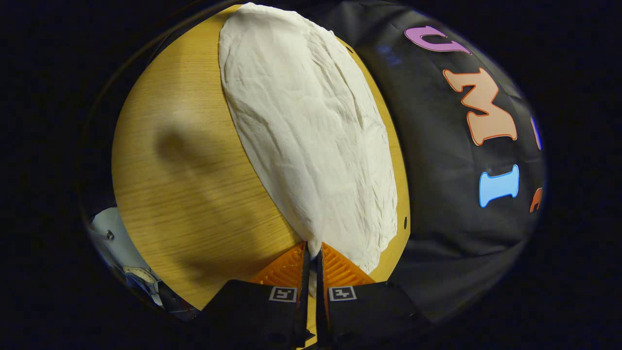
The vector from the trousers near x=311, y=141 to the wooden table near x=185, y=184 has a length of five inches.
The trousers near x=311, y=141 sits six inches from the camera.
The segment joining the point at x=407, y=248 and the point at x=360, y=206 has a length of twenty-nine inches.
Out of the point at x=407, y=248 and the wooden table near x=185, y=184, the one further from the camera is the point at x=407, y=248.
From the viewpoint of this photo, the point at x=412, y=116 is twenty-two inches away.
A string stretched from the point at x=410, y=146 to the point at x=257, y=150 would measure twenty-seven inches.
